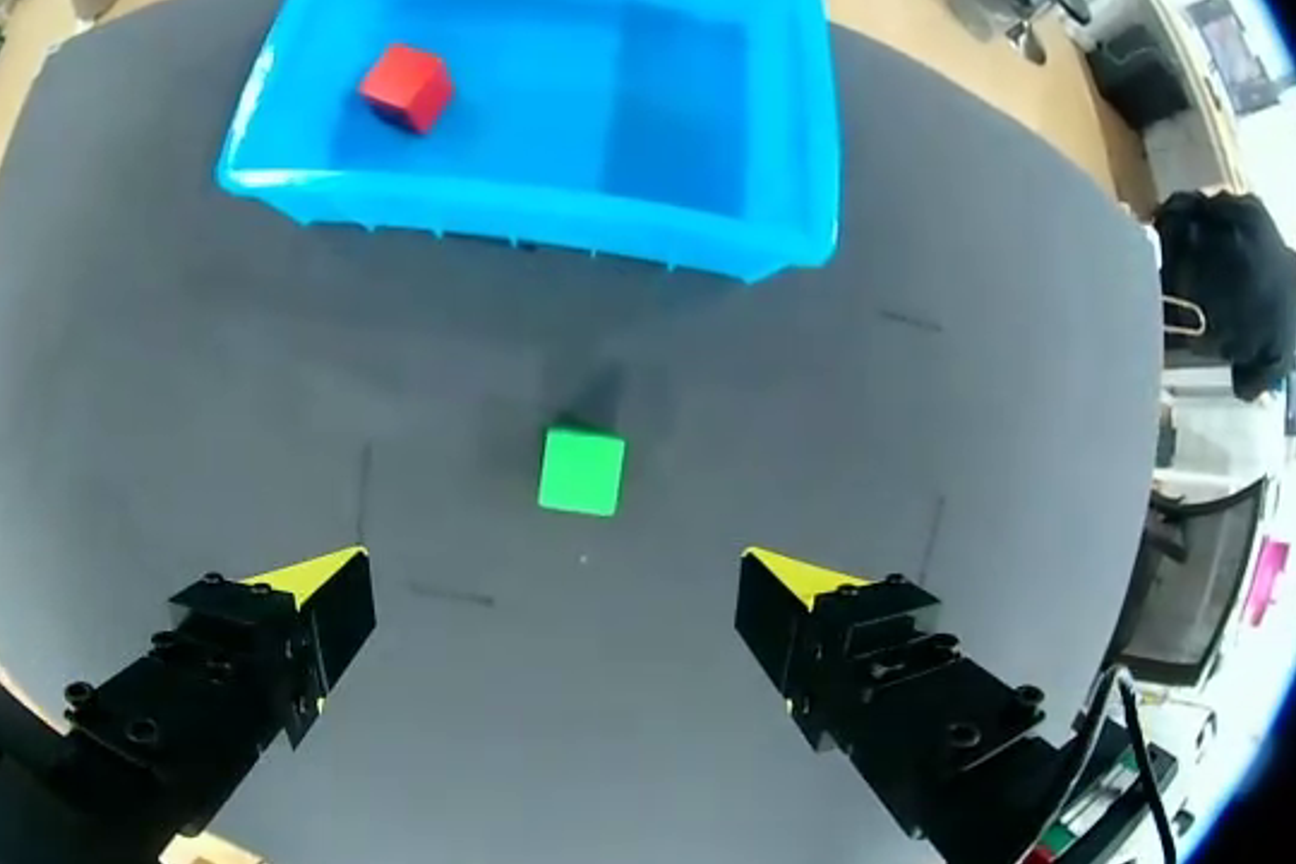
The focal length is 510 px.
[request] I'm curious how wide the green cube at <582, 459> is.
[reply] 2.9 cm
